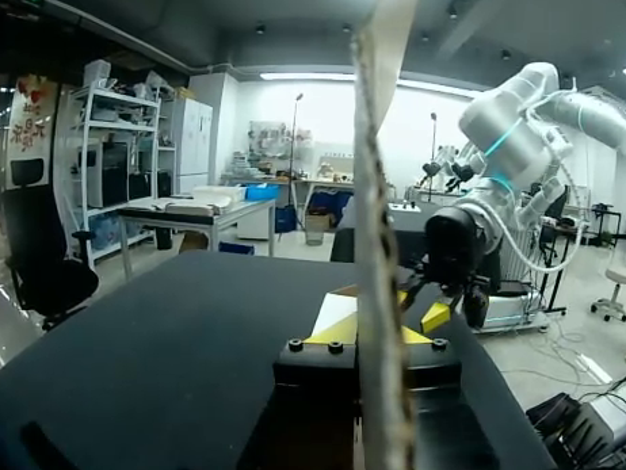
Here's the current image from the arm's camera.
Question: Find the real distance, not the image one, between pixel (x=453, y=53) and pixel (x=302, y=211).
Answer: 3.42 m.

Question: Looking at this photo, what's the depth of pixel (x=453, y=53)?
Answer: 3.27 m.

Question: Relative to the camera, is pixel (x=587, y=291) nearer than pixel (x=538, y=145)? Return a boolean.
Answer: False

